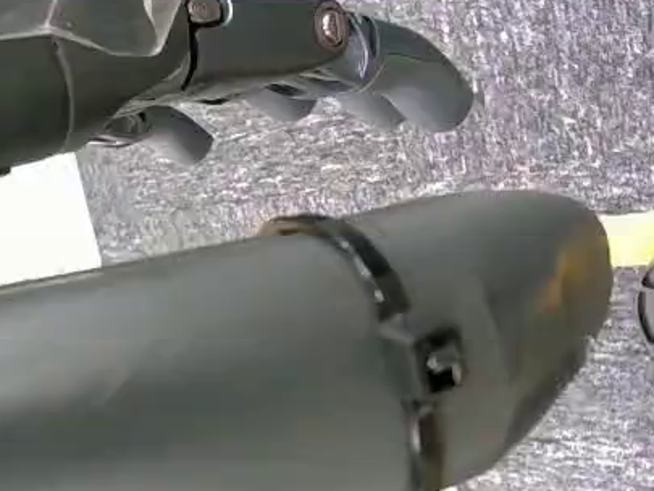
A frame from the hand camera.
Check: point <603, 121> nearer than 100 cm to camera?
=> yep
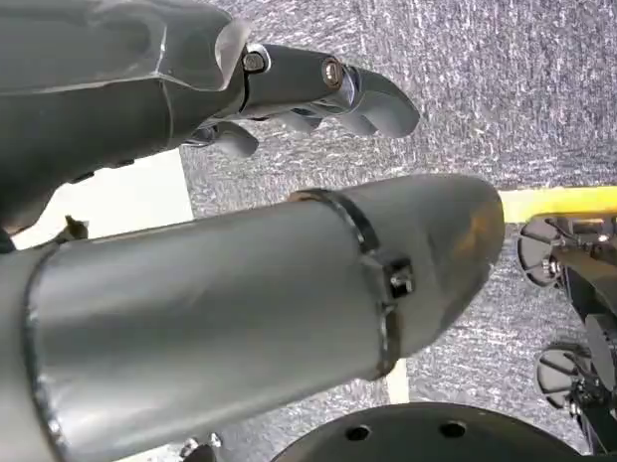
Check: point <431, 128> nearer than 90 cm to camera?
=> yep
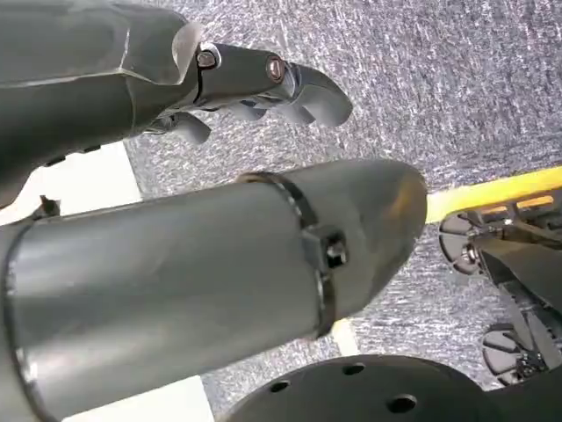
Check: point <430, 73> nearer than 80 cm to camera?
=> yep
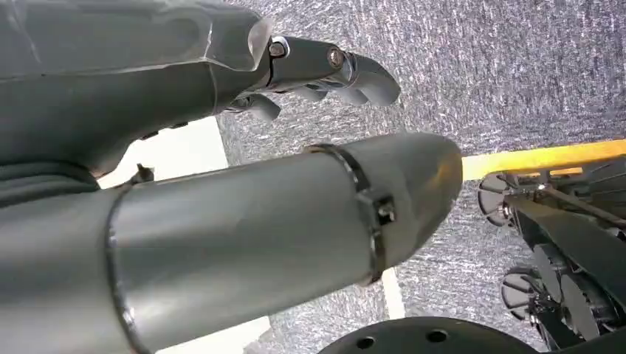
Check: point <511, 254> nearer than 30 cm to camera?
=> nope
